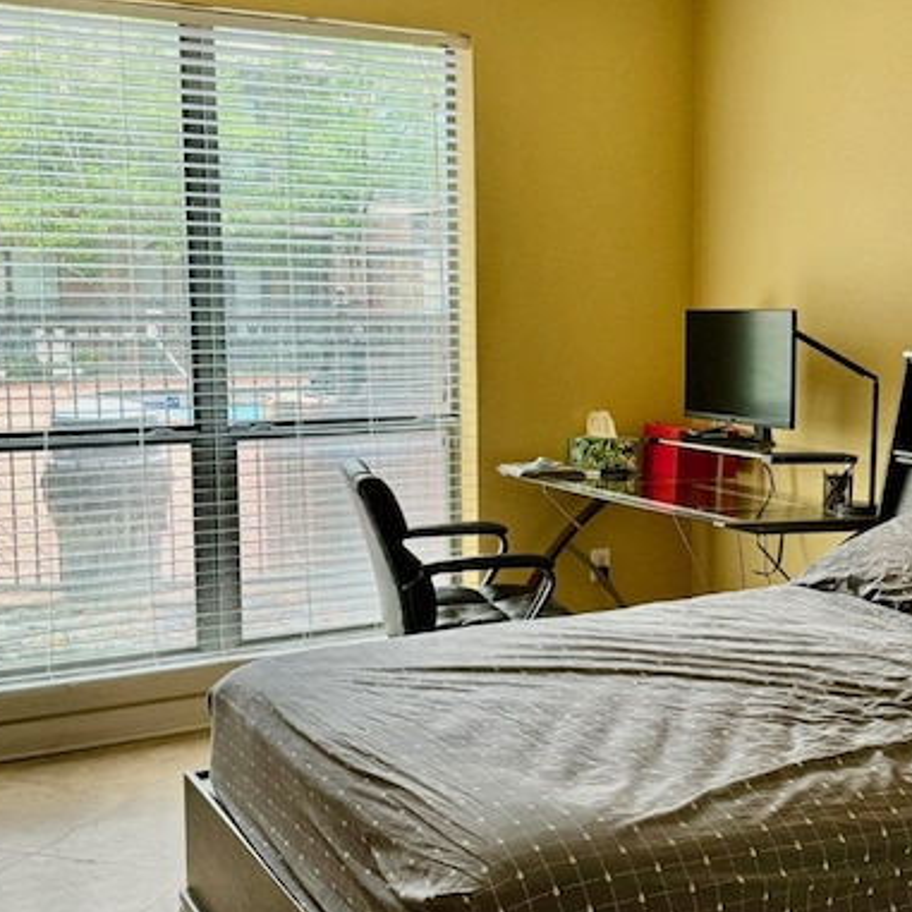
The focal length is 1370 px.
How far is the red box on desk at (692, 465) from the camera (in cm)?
499.2
